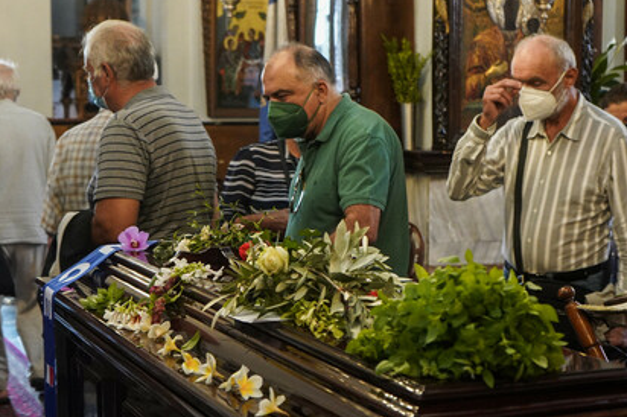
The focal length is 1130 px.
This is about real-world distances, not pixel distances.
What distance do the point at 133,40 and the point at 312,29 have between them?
472 cm

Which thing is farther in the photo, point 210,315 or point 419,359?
point 210,315

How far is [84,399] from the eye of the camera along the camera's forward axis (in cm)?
315

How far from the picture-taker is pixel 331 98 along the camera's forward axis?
135 inches

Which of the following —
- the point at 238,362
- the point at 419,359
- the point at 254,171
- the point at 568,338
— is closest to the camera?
the point at 419,359

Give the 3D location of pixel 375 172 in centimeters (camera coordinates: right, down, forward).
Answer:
(18, -10, 327)

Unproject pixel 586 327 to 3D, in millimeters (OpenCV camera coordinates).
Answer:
(608, 266, 2542)

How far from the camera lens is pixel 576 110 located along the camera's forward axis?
366cm

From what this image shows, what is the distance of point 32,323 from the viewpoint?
6191 mm

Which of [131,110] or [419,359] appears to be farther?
[131,110]

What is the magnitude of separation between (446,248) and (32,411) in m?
3.07

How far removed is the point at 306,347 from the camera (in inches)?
77.8

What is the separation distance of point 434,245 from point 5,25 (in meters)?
5.84

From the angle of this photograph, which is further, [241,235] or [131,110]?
[131,110]

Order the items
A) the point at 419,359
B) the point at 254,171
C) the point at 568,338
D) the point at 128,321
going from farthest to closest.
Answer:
the point at 254,171, the point at 568,338, the point at 128,321, the point at 419,359

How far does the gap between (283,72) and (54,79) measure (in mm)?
10710

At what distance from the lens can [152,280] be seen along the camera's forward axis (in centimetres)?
280

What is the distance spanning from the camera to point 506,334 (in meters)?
1.70

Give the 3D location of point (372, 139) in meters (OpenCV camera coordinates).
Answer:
(0.17, -0.20, 3.30)

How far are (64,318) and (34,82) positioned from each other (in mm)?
8583

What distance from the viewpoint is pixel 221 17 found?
11878 millimetres

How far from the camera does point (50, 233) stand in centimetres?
506

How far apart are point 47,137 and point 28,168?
0.24 metres
